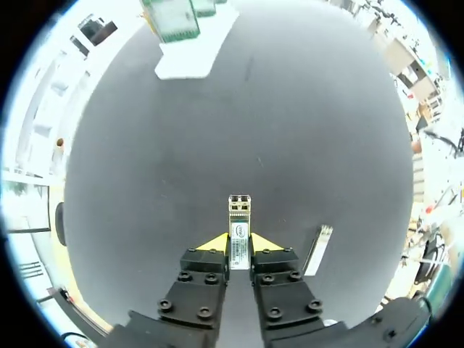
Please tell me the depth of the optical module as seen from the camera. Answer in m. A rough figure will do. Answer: 0.10
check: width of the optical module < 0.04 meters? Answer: yes
